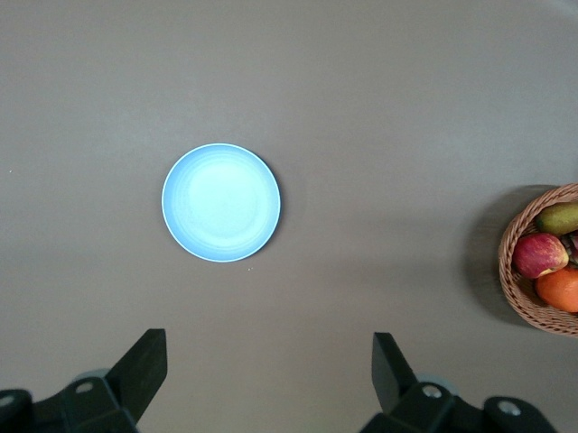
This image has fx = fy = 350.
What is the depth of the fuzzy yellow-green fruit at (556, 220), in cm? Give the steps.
Physical span ≈ 4.9 cm
Edges: (556, 204), (556, 235)
Span in pixels = 235 - 204 = 31 px
Depth = focal length * physical span / span in pixels = 350 * 4.9 / 31 = 55.3 cm
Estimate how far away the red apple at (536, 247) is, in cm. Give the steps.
Physical span ≈ 6.3 cm
Edges: (531, 233), (546, 273)
Span in pixels = sqrt((546 - 531)^2 + (273 - 233)^2) = 43 px
Depth = focal length * physical span / span in pixels = 350 * 6.3 / 43 = 51.3 cm
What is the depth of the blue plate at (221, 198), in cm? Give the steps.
Physical span ≈ 19.9 cm
Edges: (221, 143), (221, 262)
Span in pixels = 262 - 143 = 119 px
Depth = focal length * physical span / span in pixels = 350 * 19.9 / 119 = 58.5 cm
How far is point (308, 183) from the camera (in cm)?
59.9
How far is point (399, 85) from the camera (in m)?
0.575
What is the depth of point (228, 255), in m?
0.602
